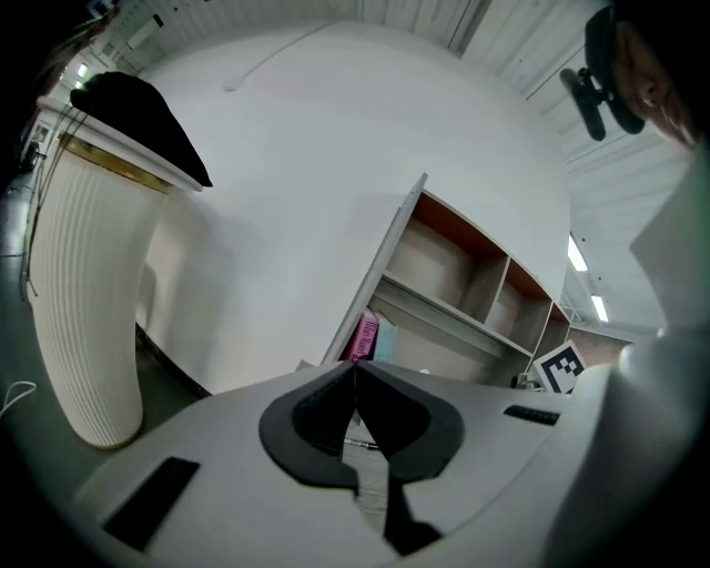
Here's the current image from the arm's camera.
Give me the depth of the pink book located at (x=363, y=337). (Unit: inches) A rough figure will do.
12 inches
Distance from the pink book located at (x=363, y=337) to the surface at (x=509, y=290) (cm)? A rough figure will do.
61 centimetres
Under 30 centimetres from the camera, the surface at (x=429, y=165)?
no
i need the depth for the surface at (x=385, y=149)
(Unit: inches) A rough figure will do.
18 inches
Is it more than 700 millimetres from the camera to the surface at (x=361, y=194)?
no
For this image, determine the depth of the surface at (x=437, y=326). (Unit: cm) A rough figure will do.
48 centimetres
